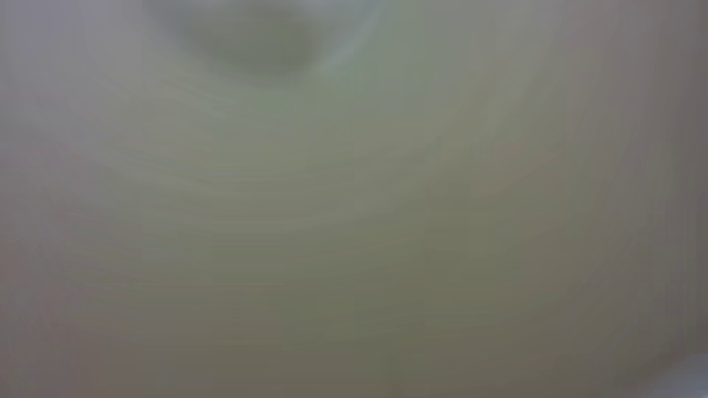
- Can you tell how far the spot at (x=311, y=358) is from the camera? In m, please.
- Roughly 0.021 m.
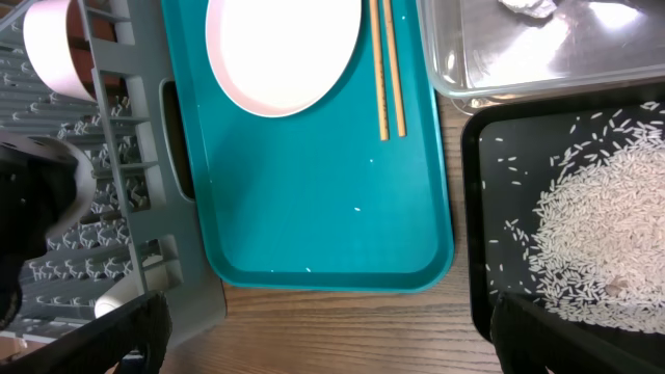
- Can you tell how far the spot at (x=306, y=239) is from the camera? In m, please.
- Roughly 0.375 m.
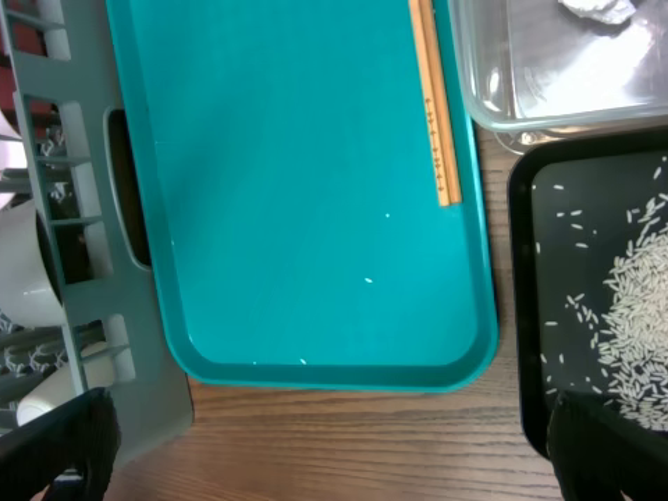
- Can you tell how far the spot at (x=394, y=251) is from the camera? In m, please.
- Roughly 0.330 m.
